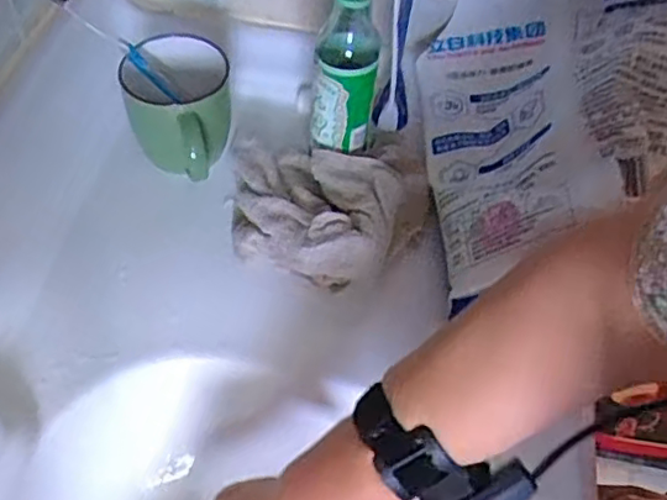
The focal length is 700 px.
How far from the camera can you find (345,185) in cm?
53.9

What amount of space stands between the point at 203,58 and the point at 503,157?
25.5 centimetres

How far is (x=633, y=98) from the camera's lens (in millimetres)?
493

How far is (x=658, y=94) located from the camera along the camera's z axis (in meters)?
0.501

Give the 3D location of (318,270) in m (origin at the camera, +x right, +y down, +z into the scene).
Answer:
(-0.011, 0.015, 0.510)

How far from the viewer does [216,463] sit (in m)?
0.519

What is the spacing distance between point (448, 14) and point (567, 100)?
162 mm

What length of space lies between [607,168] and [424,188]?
0.143 m

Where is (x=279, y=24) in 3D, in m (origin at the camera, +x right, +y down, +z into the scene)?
(-0.051, -0.212, 0.652)

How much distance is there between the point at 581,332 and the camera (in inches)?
12.77

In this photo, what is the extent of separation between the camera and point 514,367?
0.340 meters

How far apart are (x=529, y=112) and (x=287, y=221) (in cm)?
20.7

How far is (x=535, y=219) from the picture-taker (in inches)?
19.05

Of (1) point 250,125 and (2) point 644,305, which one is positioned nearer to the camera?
(2) point 644,305

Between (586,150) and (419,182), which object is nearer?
(586,150)

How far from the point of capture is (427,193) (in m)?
0.570

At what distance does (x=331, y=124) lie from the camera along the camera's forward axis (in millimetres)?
538

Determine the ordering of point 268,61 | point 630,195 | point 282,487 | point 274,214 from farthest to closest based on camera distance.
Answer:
point 268,61 > point 274,214 > point 630,195 > point 282,487

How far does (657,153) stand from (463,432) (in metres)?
0.277

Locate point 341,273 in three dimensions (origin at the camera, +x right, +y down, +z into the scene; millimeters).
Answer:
(6, 17, 505)

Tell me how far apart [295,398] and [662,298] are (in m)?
0.301

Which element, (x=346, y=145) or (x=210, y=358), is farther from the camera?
(x=346, y=145)

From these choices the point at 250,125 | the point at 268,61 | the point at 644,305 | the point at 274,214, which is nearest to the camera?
the point at 644,305
